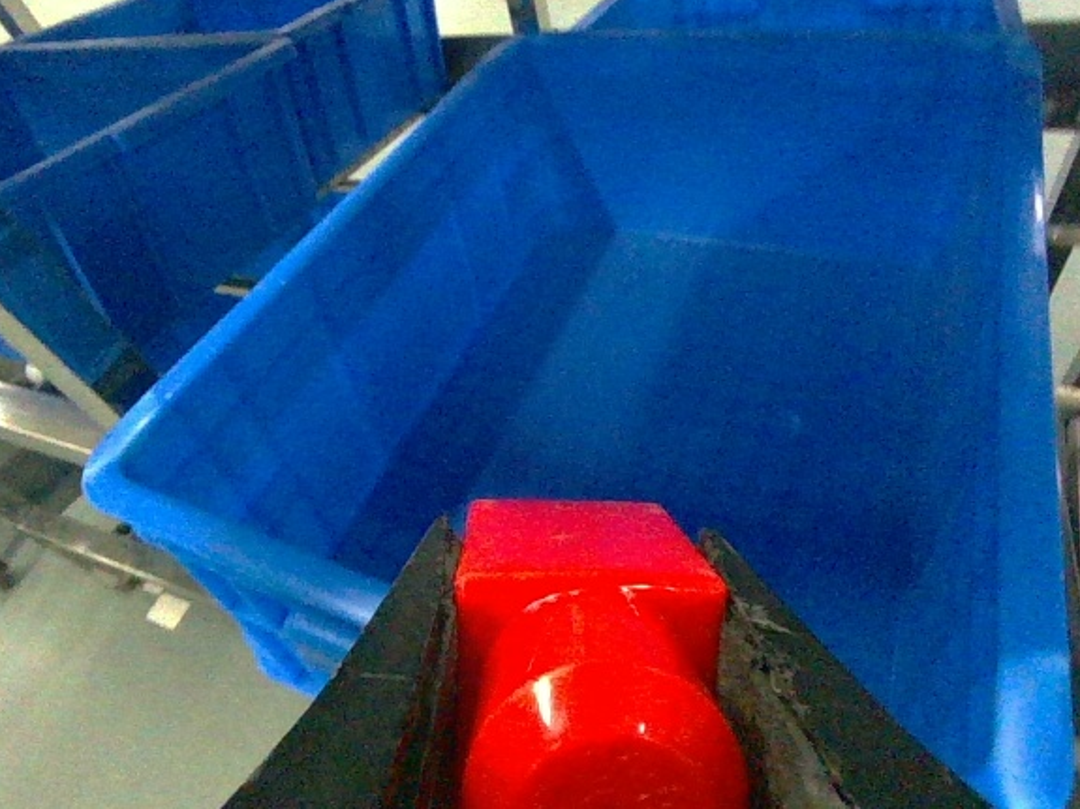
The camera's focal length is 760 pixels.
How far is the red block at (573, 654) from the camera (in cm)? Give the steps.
Physical size ~ 2.8 cm
Edge pixels: (459, 654), (718, 654)
Size in pixels = 718 - 459 = 259 px
Depth = focal length * physical size / size in pixels = 760 * 2.8 / 259 = 8.2 cm
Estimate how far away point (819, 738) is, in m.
0.064
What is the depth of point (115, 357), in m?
0.463
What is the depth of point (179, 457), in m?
0.322
